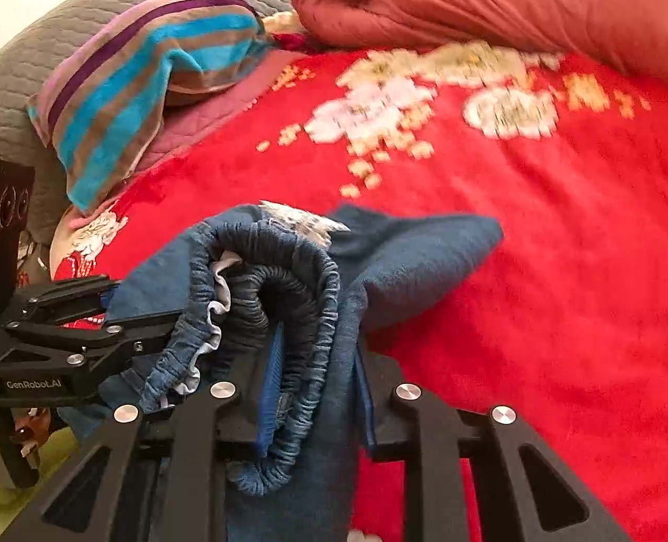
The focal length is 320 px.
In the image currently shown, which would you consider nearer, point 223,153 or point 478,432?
point 478,432

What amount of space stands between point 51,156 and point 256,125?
0.59 metres

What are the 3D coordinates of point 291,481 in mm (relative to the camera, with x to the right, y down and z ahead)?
(-14, 76, 95)

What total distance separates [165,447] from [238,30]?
77.2 cm

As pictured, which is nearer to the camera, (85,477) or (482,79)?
(85,477)

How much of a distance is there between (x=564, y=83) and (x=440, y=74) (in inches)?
6.79

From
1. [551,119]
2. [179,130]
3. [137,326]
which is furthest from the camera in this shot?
[179,130]

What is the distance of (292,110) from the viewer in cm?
43.5

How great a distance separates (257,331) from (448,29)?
585mm

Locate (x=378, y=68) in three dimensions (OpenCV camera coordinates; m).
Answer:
(0.077, -0.326, 0.439)

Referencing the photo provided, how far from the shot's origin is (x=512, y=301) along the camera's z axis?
0.502 ft

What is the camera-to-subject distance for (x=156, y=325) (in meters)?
0.13

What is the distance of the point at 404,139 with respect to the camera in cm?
28.2

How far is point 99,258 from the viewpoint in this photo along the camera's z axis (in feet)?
1.12

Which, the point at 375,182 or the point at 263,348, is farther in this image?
the point at 375,182

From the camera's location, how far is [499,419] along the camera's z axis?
6.7cm

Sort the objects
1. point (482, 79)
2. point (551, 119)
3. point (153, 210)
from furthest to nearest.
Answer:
point (153, 210), point (482, 79), point (551, 119)

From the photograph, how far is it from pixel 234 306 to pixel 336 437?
2.29 inches

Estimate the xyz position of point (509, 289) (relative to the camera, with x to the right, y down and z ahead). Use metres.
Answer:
(0.098, 0.011, 0.158)

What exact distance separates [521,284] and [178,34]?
2.277 ft

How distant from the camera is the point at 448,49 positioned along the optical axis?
0.39 meters

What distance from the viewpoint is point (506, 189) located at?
0.681ft

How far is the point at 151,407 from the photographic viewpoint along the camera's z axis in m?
0.10
